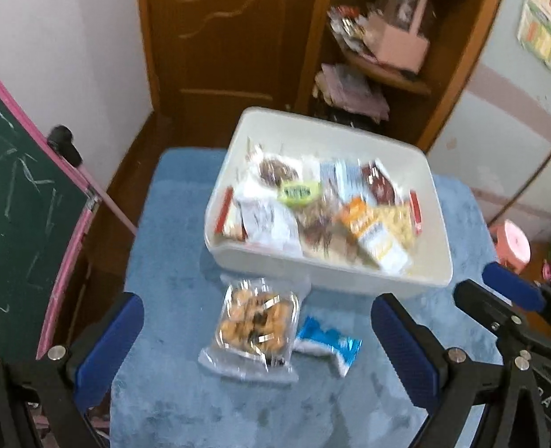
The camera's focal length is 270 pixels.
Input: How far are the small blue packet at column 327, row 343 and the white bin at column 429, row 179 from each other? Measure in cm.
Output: Approximately 29.6 cm.
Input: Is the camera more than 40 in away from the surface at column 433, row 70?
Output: No.
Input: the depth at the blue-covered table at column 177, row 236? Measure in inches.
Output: Approximately 14.3 in.
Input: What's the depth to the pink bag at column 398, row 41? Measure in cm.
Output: Approximately 68.4 cm.
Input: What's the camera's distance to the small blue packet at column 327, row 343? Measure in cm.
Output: Approximately 29.0 cm.
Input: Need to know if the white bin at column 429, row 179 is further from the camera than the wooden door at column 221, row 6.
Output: No.
